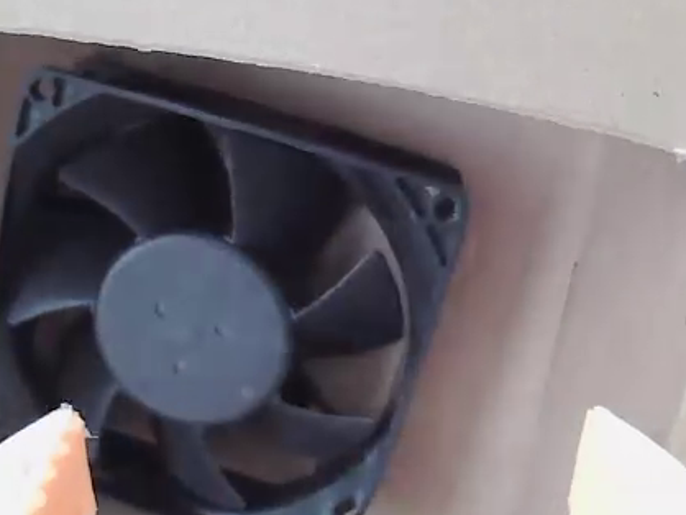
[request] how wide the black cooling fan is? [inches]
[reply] About 3.8 inches.
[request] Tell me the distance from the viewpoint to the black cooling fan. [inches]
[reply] About 7.5 inches.
